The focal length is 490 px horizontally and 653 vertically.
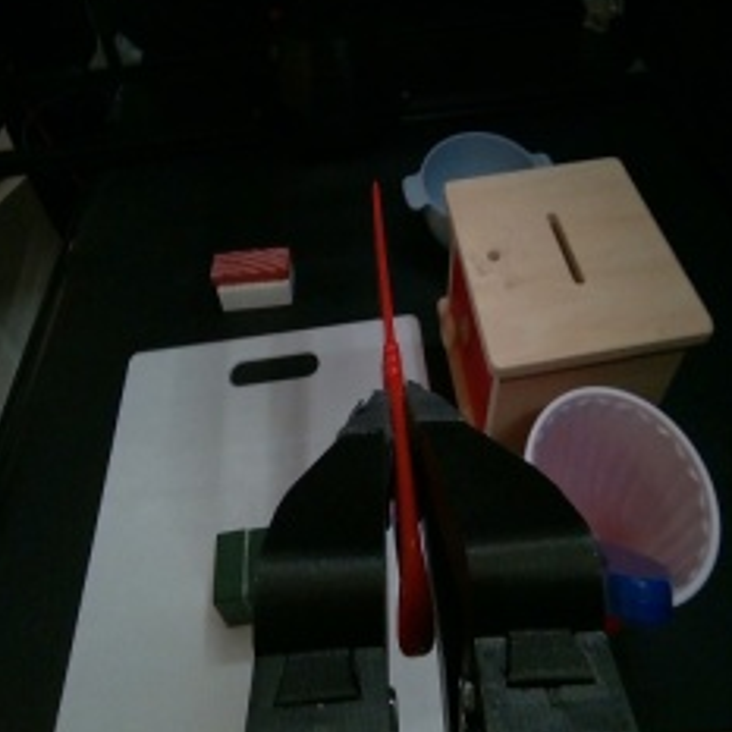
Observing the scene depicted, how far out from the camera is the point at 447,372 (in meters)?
0.416

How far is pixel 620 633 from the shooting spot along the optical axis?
31.3 centimetres

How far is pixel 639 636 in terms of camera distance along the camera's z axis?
312 millimetres

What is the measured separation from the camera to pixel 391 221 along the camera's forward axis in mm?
516

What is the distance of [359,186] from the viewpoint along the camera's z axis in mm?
545

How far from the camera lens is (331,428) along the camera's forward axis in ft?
1.303
